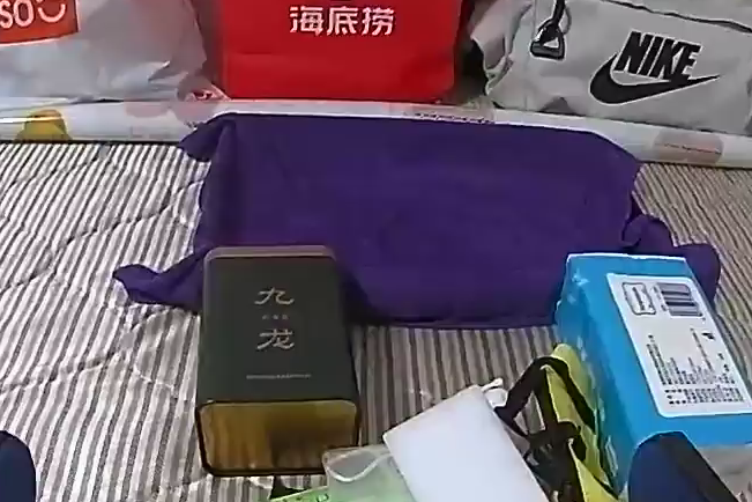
To move the blue tissue pack onto the spot of the white sponge by the shortest path, which way does it go in the image, right or left?
A. left B. right
A

If you edit the photo so the blue tissue pack and the white sponge trade places, would the blue tissue pack then be on the left or right of the white sponge?
A. left B. right
A

